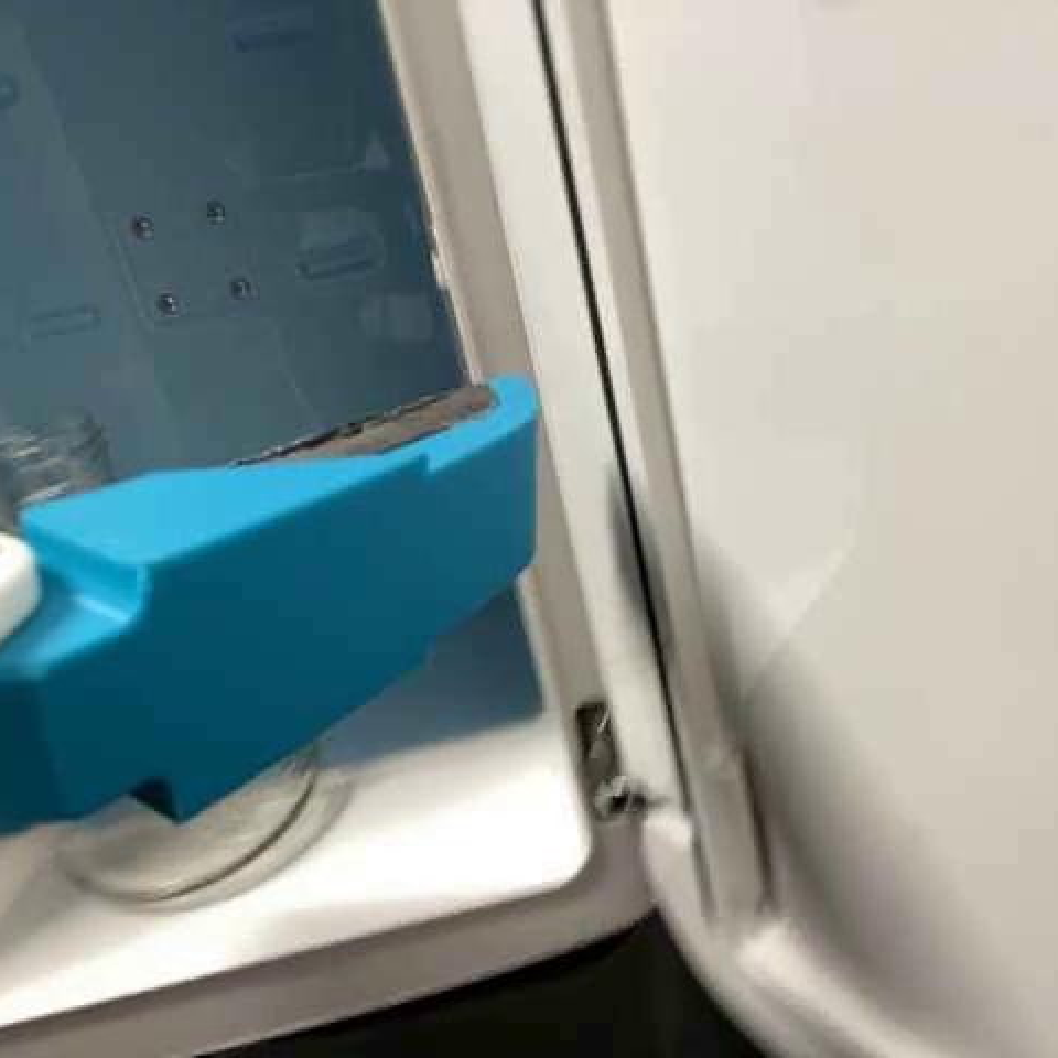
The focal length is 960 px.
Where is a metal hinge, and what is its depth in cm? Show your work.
Position in the image: (618, 799)
Endpoints: (576, 712), (629, 819)
Size in pixels = √((629 − 576)² + (819 − 712)²) = 119 px
Physical size ≈ 2.8 cm
Distance = focal length × physical size / size in pixels = 960 × 2.8 / 119 = 22.6 cm
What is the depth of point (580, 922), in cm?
26.0
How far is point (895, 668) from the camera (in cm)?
14.5
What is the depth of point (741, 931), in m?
0.211
